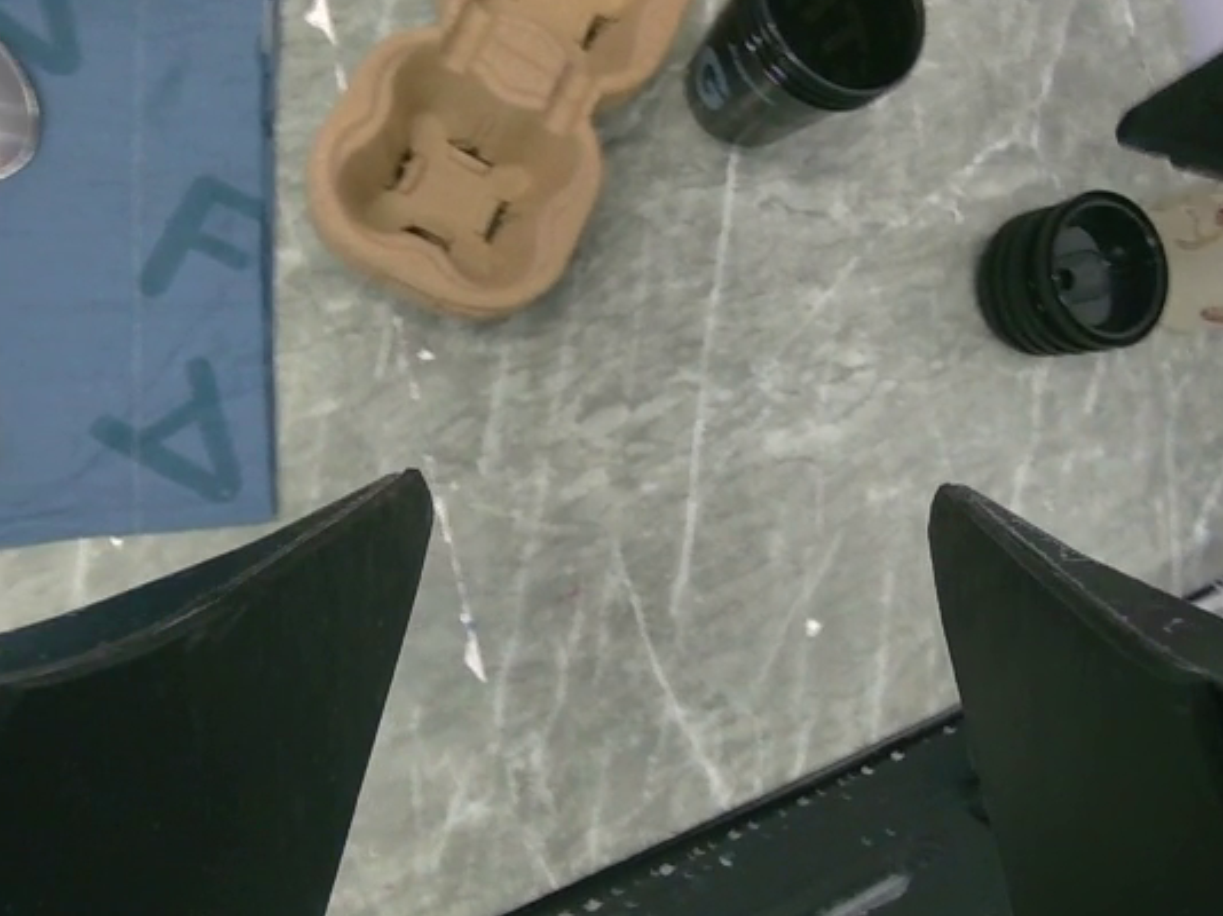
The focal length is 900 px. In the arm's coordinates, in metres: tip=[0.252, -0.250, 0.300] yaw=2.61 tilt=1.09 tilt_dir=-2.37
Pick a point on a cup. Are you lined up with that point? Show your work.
Cup: pixel (814, 40)
Spot straight below the gripper: (413, 515)
Offset right in the picture ≈ 0.167 m
Offset up in the picture ≈ 0.239 m
Picture right, in the arm's axes = (cos(yaw), sin(yaw)) = (cos(2.61), sin(2.61)) = (-0.862, 0.507)
Picture up, in the arm's axes = (-sin(yaw), cos(yaw)) = (-0.507, -0.862)
Move = offset right * picture right + offset up * picture up = 0.167 * (-0.862, 0.507) + 0.239 * (-0.507, -0.862) = (-0.265, -0.121) m
Goal = tip + move = (0.252, -0.250) + (-0.265, -0.121) = (-0.013, -0.371) m
Distance to move = sqrt((-0.265)^2 + (-0.121)^2) = 0.291 m
Lined up (within 0.02 m)? 0.291 >= 0.02, so no
